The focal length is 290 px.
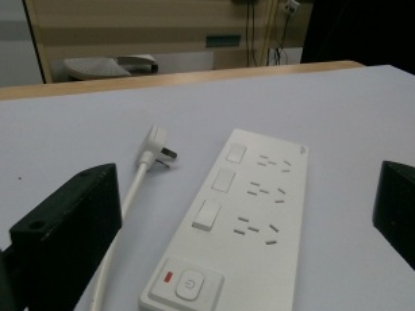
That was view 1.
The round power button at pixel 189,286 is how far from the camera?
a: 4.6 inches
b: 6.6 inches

b: 6.6 inches

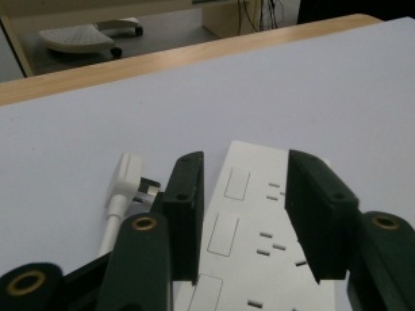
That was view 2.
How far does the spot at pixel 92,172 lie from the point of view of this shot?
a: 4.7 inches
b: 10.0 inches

b: 10.0 inches

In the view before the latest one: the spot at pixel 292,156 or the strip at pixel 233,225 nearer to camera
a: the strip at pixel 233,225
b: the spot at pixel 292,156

a: the strip at pixel 233,225

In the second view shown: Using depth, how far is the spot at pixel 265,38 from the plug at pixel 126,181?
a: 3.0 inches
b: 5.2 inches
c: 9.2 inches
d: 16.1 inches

d: 16.1 inches

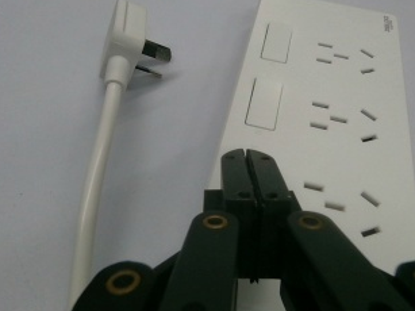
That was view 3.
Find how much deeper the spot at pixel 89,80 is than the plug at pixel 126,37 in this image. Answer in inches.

1.2 inches

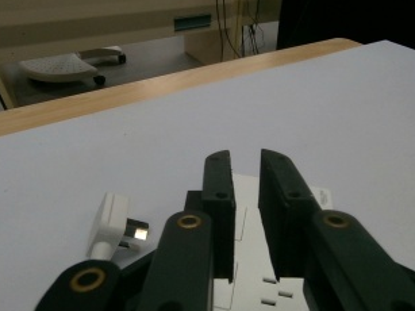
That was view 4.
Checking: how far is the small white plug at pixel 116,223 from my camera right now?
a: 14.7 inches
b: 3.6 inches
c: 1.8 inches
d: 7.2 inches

d: 7.2 inches

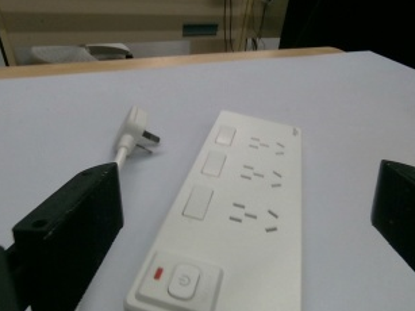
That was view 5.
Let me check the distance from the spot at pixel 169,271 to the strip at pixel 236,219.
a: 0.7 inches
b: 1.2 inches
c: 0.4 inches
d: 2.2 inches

d: 2.2 inches

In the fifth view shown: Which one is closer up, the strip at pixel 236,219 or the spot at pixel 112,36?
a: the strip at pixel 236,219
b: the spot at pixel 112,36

a: the strip at pixel 236,219

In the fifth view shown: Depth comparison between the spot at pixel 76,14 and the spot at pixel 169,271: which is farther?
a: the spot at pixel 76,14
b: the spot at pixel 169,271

a: the spot at pixel 76,14

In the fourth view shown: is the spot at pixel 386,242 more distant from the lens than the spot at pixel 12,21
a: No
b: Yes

a: No

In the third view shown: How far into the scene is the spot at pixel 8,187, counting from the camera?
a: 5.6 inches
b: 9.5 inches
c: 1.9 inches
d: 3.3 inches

a: 5.6 inches

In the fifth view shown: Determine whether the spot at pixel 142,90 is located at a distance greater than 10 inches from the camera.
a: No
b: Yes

b: Yes

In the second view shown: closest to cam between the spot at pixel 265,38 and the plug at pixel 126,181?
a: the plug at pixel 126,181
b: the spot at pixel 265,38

a: the plug at pixel 126,181

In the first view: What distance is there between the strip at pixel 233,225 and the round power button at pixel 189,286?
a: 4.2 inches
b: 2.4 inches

b: 2.4 inches

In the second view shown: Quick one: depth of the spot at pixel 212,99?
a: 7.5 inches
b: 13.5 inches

b: 13.5 inches

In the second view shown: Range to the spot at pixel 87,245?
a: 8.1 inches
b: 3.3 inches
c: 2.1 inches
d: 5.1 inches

a: 8.1 inches

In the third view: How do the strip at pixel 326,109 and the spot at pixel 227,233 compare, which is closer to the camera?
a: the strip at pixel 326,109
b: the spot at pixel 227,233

b: the spot at pixel 227,233

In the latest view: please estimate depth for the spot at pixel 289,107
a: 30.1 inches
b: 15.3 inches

b: 15.3 inches

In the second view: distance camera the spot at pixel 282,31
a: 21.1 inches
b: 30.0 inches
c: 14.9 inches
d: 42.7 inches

a: 21.1 inches

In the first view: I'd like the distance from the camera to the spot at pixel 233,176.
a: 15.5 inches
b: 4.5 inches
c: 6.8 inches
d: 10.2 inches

d: 10.2 inches

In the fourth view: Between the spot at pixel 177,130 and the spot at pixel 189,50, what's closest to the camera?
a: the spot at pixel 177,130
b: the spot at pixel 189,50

a: the spot at pixel 177,130

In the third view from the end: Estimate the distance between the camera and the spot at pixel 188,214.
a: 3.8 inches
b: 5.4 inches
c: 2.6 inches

b: 5.4 inches

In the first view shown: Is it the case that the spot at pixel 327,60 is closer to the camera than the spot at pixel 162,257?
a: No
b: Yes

a: No

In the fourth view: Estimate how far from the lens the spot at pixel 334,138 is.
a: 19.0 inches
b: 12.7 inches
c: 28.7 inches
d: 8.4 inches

b: 12.7 inches

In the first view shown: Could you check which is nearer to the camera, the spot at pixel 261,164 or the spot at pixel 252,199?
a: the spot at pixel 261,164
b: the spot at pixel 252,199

b: the spot at pixel 252,199

